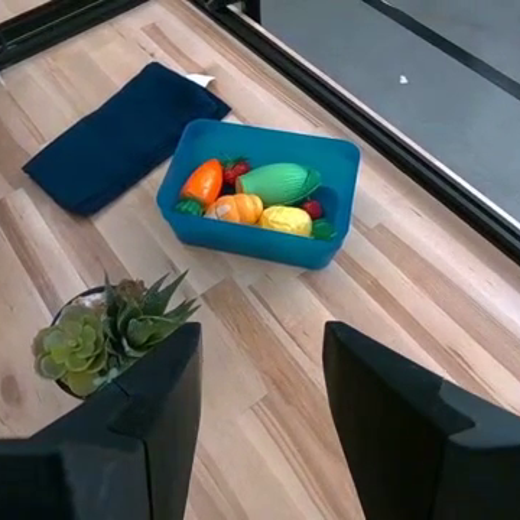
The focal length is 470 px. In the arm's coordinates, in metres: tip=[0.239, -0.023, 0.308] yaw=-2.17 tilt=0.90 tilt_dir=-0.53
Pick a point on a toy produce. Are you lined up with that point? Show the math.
Toy produce: pixel (236, 208)
Spot straight below the gripper: (274, 485)
Error right in the picture ≈ -0.026 m
Error up in the picture ≈ 0.244 m
Picture right, in the arm's axes = (cos(yaw), sin(yaw)) = (cos(-2.17), sin(-2.17)) = (-0.564, -0.826)
Picture up, in the arm's axes = (-sin(yaw), cos(yaw)) = (0.826, -0.564)
Move = error right * picture right + error up * picture up = -0.026 * (-0.564, -0.826) + 0.244 * (0.826, -0.564) = (0.216, -0.116) m
Target = tip + move = (0.239, -0.023) + (0.216, -0.116) = (0.455, -0.139) m
Length of the move = sqrt(0.216^2 + (-0.116)^2) = 0.245 m
Lined up (within 0.02 m)? 0.245 >= 0.02, so no
